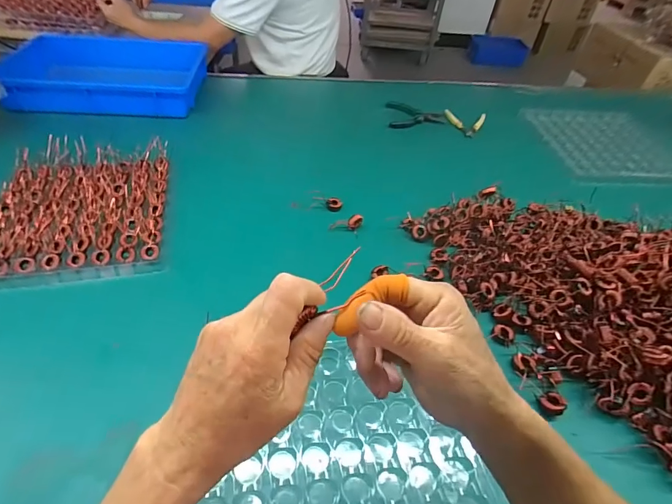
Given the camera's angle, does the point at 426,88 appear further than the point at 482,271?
Yes

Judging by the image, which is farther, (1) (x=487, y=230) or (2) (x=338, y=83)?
(2) (x=338, y=83)

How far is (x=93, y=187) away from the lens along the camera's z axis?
648mm

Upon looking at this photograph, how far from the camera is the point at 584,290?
0.534 m

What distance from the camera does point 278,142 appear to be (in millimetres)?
976

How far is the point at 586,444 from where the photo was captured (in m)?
0.442

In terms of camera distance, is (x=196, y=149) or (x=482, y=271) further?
(x=196, y=149)

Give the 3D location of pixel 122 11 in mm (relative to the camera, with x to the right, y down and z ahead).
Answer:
(-613, -691, 1095)

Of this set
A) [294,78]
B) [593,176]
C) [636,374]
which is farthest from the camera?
[294,78]

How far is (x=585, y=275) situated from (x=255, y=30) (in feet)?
3.077

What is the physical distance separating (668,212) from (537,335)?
0.410 m

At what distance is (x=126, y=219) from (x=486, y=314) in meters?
0.553

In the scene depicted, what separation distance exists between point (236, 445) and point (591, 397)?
0.439 m

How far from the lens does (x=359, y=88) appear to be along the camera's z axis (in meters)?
1.038

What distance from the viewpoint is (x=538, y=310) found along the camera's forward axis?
538 mm

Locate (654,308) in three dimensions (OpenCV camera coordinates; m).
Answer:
(0.397, 0.070, 0.524)

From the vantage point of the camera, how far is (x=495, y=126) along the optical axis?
963 millimetres

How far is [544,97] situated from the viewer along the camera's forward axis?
1085mm

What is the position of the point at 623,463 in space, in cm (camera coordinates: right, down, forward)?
(29.6, 22.0, 43.2)

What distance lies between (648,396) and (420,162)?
55.8 centimetres

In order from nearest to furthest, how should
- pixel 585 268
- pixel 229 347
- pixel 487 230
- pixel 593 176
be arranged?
1. pixel 229 347
2. pixel 585 268
3. pixel 487 230
4. pixel 593 176

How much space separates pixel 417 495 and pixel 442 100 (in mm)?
917

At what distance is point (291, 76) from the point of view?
1167mm
